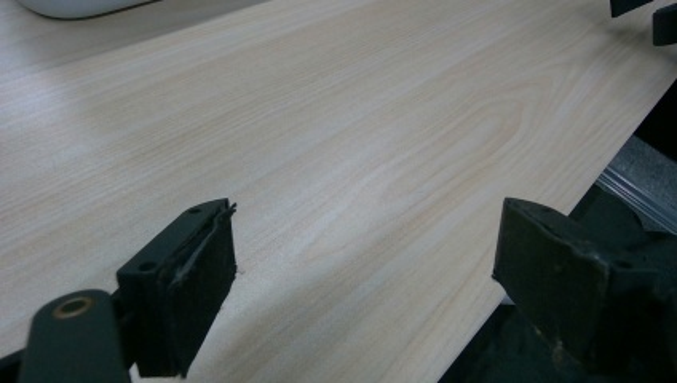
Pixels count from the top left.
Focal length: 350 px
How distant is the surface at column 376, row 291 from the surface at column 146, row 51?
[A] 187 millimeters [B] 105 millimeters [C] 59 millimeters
A
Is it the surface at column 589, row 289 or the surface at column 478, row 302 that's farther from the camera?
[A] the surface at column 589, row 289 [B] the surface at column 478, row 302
B
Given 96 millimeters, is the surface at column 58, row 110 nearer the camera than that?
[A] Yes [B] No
B
